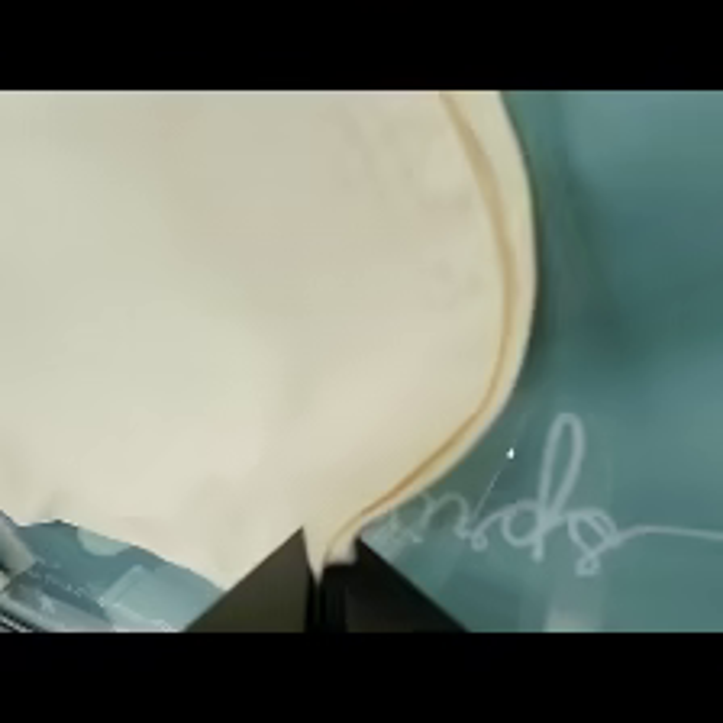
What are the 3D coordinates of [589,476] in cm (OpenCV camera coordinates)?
(6.7, 1.8, 17.9)

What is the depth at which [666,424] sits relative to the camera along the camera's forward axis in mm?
159

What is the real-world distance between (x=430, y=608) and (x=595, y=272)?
0.245ft

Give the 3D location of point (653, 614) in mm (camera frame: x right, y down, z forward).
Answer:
(87, 55, 191)

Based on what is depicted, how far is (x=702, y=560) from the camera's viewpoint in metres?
0.17

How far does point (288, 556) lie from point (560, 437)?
71mm

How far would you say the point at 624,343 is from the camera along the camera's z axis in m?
0.15

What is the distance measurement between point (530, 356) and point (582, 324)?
0.01m

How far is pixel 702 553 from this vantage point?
6.79 inches

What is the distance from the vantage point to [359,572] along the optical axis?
0.16 metres

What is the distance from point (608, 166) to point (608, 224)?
1.1 centimetres

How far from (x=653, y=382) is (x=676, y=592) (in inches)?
2.40

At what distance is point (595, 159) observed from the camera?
138mm

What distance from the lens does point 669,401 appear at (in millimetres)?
156

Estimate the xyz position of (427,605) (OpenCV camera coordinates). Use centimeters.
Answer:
(2.2, 3.9, 14.3)

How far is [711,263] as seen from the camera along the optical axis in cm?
13.6

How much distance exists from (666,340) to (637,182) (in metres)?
0.03

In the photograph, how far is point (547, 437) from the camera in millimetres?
180
